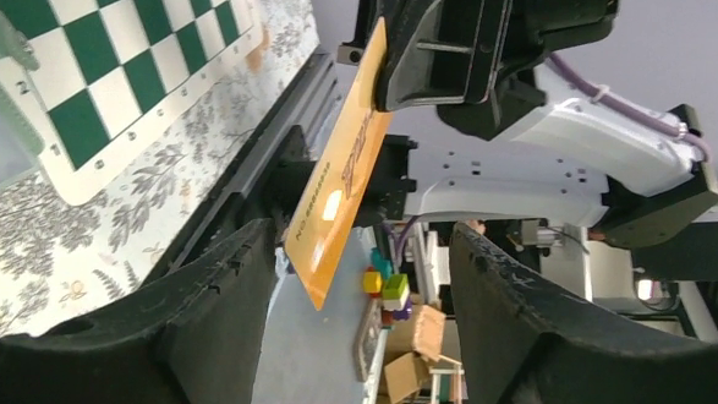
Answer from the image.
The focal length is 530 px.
If the gripper moves 4 cm straight forward, do its fingertips overshoot the position level with the floral cloth at (29, 260)? -> No
Against the floral cloth at (29, 260), is the tan credit card at (329, 205) positioned right or left in this shot? -> Right
Would you say the floral cloth at (29, 260) is farther from the viewer than the tan credit card at (329, 205), or closer to the viewer? -> Farther
